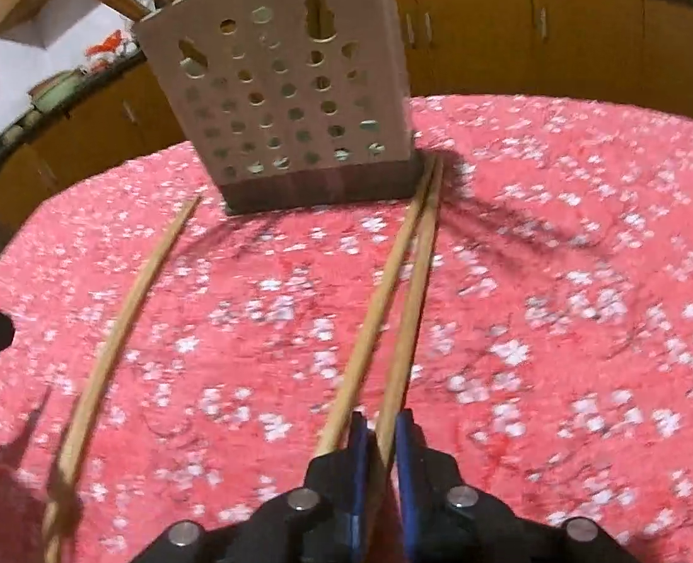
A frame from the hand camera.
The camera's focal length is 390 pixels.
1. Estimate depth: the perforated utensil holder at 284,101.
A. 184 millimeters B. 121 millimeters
A. 184 millimeters
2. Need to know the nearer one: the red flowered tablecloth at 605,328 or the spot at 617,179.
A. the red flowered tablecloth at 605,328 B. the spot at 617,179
A. the red flowered tablecloth at 605,328
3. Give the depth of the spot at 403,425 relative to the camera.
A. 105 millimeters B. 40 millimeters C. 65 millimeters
A. 105 millimeters
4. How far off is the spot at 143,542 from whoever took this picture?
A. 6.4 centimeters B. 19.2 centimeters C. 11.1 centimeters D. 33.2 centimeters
C. 11.1 centimeters
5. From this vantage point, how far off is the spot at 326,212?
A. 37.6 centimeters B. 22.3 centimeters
B. 22.3 centimeters
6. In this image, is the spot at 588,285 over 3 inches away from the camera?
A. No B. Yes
B. Yes
